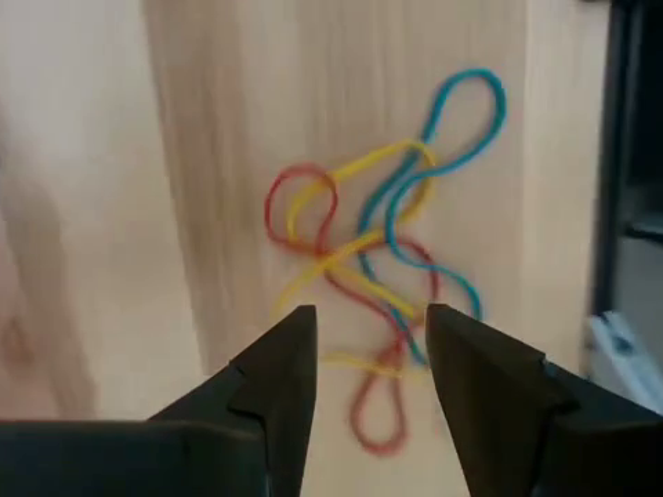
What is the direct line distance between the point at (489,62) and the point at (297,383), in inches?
6 in
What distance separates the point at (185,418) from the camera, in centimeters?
The depth is 6 cm.
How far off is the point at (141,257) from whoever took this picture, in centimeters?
The point at (141,257) sits about 14 cm away.
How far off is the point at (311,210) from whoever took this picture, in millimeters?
That's 159 mm.
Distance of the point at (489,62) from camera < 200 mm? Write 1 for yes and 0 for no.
1
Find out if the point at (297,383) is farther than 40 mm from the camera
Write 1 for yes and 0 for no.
1
